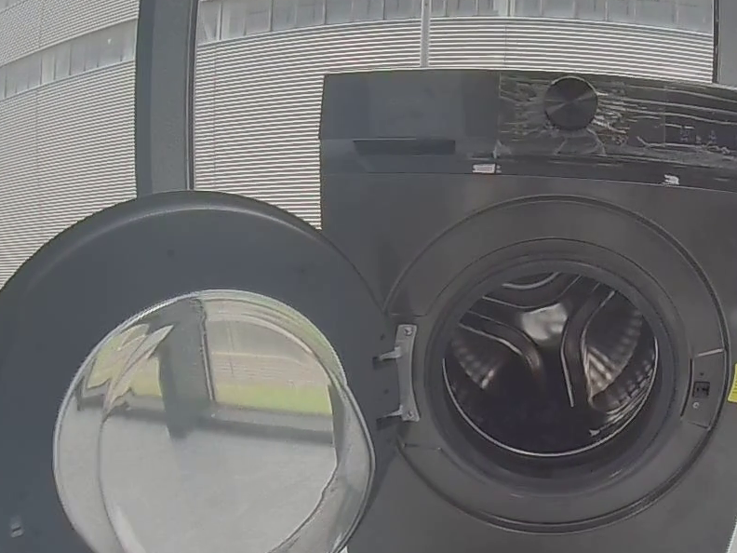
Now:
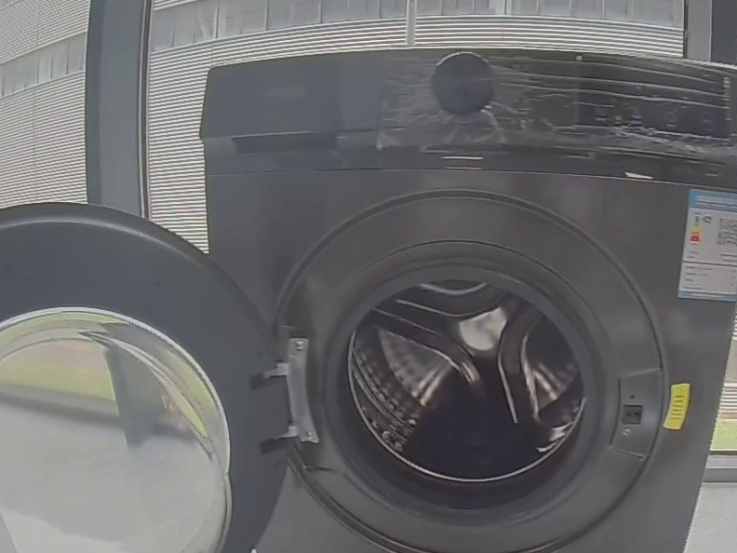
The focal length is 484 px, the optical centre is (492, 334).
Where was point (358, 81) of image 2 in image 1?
[474, 95]
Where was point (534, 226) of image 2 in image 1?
[625, 227]
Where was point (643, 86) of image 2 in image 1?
[716, 111]
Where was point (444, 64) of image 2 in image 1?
[554, 86]
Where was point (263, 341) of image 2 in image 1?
[385, 325]
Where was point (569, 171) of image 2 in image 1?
[657, 182]
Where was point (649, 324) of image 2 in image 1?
[717, 311]
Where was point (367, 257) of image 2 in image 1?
[477, 252]
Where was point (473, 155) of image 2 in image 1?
[576, 166]
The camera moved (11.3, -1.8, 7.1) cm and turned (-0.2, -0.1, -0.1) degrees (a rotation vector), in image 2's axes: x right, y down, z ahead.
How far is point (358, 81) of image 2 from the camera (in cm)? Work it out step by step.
In image 1: (474, 95)
Lens distortion: too large to triangulate
Depth ≈ 43.6 cm
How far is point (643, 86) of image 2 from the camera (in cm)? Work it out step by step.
In image 1: (716, 111)
Lens distortion: too large to triangulate
Depth ≈ 41.8 cm
